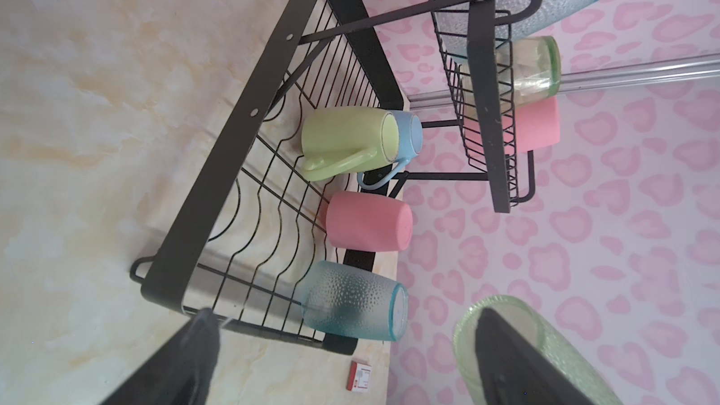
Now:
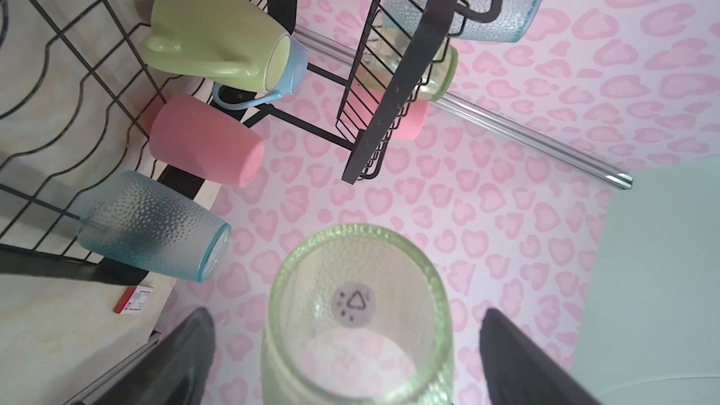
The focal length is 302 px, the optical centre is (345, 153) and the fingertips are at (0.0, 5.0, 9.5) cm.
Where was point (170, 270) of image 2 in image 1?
[370, 333]
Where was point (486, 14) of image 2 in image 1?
[528, 9]
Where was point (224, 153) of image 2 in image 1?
[379, 226]
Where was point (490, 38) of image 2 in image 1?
[567, 13]
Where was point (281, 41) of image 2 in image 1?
[386, 120]
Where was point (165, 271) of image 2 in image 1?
[368, 335]
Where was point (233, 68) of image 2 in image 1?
[359, 157]
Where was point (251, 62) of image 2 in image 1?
[369, 146]
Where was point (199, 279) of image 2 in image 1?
[393, 337]
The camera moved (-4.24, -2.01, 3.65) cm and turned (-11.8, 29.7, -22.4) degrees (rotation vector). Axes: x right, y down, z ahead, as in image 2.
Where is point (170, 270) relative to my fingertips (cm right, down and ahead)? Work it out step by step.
Same point in image 1: (370, 333)
Lens distortion: small, but non-square pixels can throw off triangulation
Depth by eye ≈ 28.4 cm
Right of the camera ≈ -16.5 cm
Down from the camera ≈ 10.4 cm
From the fingertips = (right, down, depth) - fingertips = (-16.5, 10.4, 28.4) - (0.0, 5.0, 9.5) = (-16.5, 5.4, 18.9) cm
Is that point where the fingertips would close? no
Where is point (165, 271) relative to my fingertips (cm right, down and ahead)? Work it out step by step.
Same point in image 1: (368, 335)
Lens distortion: small, but non-square pixels can throw off triangulation
Depth by eye ≈ 28.7 cm
Right of the camera ≈ -17.1 cm
Down from the camera ≈ 10.6 cm
From the fingertips = (right, down, depth) - fingertips = (-17.1, 10.6, 28.7) - (0.0, 5.0, 9.5) = (-17.1, 5.6, 19.2) cm
Is that point where the fingertips would close? no
